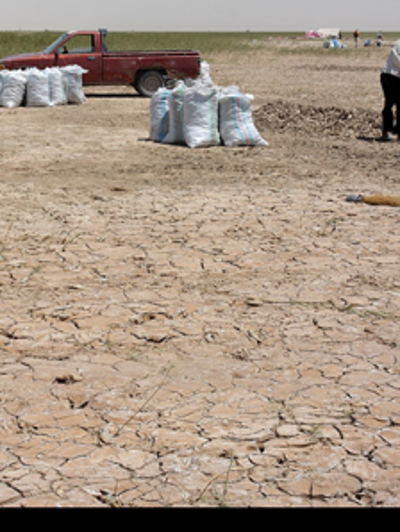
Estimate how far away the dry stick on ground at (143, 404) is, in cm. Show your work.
Opposite edges: (172, 365), (113, 438)
True size: about 41.3 cm
Size in the image = sqrt((172 - 113)^2 + (438 - 365)^2) = 94 px
Focal length: about 810 px
Depth = focal length * true size / size in the image = 810 * 41.3 / 94 = 355.9 cm
